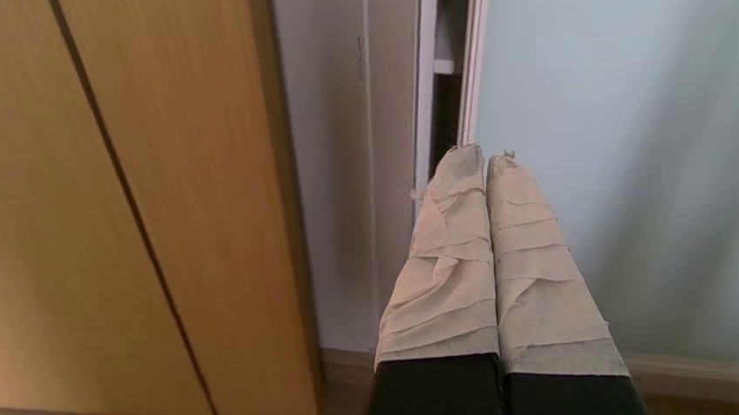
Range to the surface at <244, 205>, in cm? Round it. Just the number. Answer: 57
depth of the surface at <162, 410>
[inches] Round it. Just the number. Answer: 35
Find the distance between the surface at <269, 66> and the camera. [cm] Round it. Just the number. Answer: 50
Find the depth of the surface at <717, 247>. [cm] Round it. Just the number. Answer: 71
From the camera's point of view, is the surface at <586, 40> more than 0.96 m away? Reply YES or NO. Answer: NO
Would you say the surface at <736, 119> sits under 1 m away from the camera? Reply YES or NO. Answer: YES
